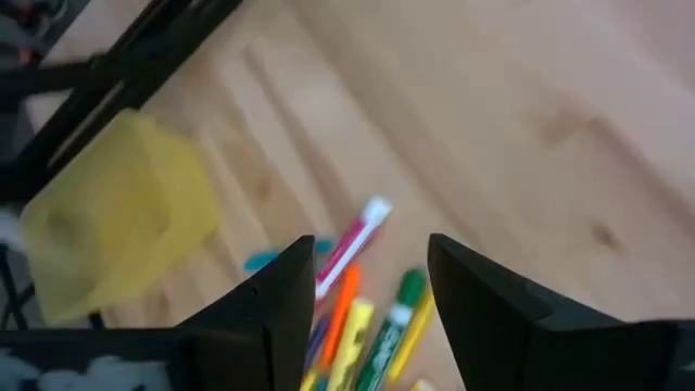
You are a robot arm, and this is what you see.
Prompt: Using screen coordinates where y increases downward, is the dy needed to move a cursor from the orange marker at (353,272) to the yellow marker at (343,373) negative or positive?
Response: Positive.

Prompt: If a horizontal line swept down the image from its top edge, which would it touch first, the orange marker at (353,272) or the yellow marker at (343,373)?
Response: The orange marker.

